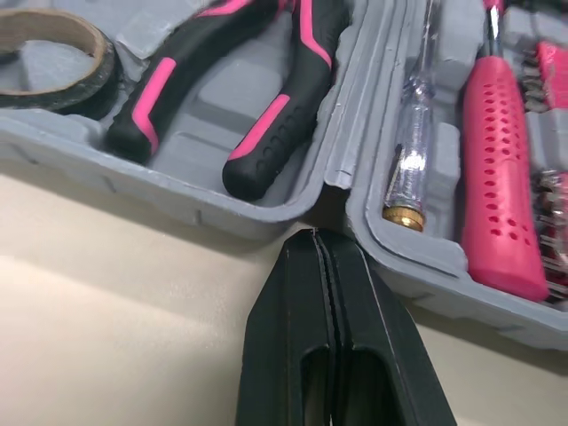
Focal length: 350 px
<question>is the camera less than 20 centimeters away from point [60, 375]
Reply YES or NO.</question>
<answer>YES.</answer>
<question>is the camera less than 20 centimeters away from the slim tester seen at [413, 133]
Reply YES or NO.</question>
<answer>YES.</answer>
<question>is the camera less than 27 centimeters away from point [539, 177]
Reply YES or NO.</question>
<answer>YES.</answer>
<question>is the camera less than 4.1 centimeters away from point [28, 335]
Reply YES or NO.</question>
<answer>NO.</answer>
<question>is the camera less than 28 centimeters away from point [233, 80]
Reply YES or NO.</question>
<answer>YES.</answer>
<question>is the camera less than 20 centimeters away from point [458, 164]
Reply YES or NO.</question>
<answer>YES.</answer>
